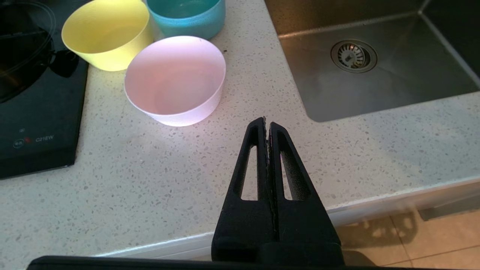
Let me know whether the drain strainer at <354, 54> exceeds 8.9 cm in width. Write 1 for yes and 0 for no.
1
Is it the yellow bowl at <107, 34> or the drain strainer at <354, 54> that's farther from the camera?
the drain strainer
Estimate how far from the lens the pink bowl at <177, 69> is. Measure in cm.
roughly 32.4 cm
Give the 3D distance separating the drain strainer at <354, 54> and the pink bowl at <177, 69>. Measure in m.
roughly 0.522 m
